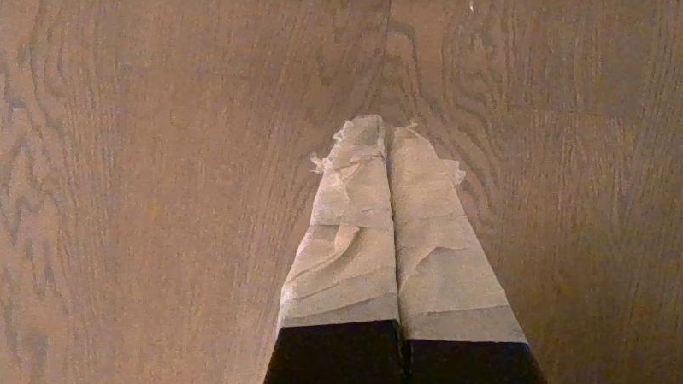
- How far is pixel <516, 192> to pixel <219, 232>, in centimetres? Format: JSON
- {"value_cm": 30.4}
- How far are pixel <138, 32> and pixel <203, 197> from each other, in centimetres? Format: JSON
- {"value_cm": 17.8}
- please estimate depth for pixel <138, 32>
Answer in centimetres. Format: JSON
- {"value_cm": 54.3}
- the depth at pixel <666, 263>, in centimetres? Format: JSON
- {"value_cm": 57.6}
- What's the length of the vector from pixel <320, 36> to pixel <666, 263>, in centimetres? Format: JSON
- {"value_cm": 41.9}
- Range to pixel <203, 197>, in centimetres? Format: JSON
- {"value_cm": 56.6}
